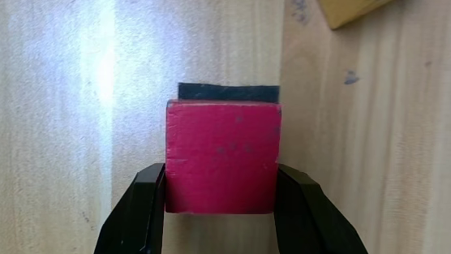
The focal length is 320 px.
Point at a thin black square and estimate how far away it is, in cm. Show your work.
Location: (229, 91)
Edge pixels: (177, 91), (279, 94)
Span in pixels = √((279 − 177)² + (94 − 91)²) = 102 px
Actual span ≈ 4.8 cm
Distance = focal length × actual span ÷ span in pixels = 320 × 4.8 ÷ 102 = 15.1 cm
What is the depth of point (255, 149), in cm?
11.5
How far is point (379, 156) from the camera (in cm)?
15.6
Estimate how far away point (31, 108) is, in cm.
15.3
